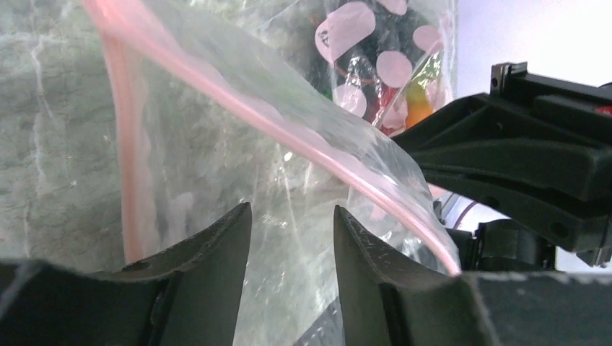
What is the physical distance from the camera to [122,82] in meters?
0.12

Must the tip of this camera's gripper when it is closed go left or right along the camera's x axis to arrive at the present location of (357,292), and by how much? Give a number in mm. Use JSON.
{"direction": "right", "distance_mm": 20}

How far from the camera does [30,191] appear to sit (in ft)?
0.33

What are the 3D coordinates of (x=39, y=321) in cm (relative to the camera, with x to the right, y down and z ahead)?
(-3.0, 1.7, 3.5)

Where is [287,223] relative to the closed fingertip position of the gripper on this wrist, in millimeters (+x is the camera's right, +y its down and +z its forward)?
(-6, 15, 60)

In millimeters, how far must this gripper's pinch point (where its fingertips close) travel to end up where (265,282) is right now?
70

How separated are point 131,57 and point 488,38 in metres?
0.62

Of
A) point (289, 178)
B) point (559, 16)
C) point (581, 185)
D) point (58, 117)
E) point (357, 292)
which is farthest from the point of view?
point (559, 16)

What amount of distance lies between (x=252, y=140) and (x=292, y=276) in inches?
3.97

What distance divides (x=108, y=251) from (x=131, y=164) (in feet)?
0.12

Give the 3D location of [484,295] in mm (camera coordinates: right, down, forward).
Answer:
(19, 13, 33)

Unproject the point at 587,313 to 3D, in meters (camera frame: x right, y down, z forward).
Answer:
(0.029, 0.014, 0.031)

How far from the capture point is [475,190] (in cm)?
17.2

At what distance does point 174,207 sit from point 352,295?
0.305 feet

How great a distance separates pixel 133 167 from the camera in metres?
0.13

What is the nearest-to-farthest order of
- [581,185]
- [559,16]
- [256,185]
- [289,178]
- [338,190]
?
1. [581,185]
2. [256,185]
3. [289,178]
4. [338,190]
5. [559,16]

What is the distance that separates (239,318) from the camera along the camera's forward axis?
179mm

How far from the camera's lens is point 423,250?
0.40 metres

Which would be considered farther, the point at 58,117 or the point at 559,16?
the point at 559,16

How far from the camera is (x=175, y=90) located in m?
0.14

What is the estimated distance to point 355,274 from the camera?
8.5cm

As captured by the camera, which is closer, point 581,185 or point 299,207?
point 581,185

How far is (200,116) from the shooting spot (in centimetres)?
15.0

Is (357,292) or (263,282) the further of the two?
(263,282)

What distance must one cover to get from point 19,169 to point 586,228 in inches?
8.57

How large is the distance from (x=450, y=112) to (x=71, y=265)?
0.21 m

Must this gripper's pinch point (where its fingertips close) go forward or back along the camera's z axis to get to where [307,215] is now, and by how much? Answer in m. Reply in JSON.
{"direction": "forward", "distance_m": 0.077}
